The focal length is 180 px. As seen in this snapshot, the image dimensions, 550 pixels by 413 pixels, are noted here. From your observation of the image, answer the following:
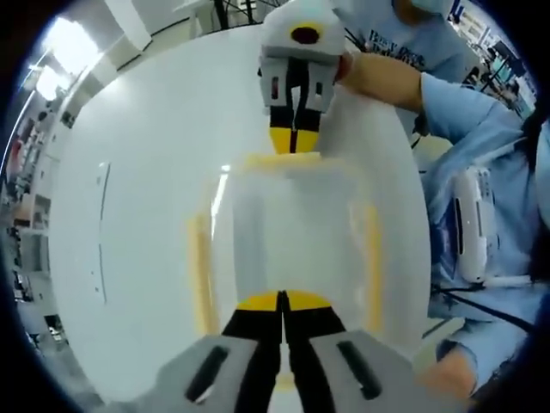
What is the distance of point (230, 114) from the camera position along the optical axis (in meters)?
0.250

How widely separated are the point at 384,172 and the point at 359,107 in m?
0.118

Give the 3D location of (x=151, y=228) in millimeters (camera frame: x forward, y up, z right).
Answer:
(218, -34, -189)

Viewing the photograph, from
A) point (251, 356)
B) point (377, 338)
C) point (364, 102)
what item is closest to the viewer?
point (251, 356)

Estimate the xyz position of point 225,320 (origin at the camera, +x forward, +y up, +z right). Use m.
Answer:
(0.188, -0.145, -0.068)

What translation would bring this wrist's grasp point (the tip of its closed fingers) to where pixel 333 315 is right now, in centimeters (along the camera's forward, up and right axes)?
(-5.5, 0.0, 2.7)

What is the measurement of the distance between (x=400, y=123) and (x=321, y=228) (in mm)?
232

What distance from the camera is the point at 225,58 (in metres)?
0.291

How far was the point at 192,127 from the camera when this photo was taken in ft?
0.819

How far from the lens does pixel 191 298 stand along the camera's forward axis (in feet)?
0.640

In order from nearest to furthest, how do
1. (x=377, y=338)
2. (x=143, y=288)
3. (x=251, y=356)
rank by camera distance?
(x=251, y=356)
(x=377, y=338)
(x=143, y=288)

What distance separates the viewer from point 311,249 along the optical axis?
203 millimetres

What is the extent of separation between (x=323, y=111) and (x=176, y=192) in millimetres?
215

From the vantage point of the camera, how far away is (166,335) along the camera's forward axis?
0.181m

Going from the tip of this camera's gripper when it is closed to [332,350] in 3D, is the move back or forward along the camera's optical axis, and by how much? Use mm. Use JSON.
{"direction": "back", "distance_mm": 79}

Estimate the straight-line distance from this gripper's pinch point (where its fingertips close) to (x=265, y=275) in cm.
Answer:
8.2

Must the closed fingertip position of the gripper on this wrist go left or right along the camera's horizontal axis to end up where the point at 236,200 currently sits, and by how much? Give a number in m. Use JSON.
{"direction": "left", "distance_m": 0.050}

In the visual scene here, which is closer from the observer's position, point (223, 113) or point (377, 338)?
point (377, 338)

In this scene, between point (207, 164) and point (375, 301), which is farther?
point (207, 164)

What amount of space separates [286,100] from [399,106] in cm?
24.8

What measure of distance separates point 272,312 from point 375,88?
336 mm

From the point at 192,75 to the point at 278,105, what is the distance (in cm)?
29.8

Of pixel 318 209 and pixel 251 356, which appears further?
pixel 318 209

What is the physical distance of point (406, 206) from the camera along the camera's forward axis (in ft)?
0.679

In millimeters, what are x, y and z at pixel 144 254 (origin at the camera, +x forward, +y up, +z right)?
(210, -73, -203)

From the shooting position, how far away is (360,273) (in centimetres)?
19.3

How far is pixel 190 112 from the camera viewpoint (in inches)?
10.16
